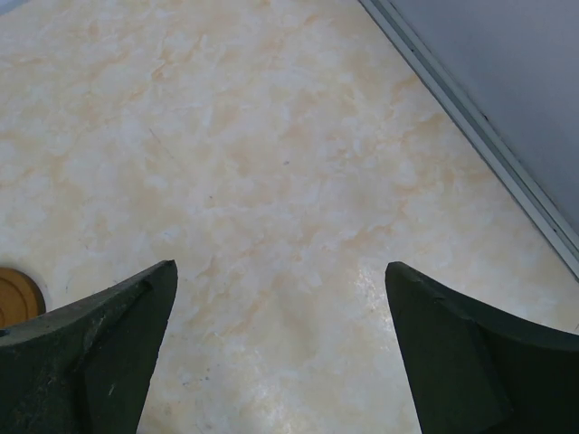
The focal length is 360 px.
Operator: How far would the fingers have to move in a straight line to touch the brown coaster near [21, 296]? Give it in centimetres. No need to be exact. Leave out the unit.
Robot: 32
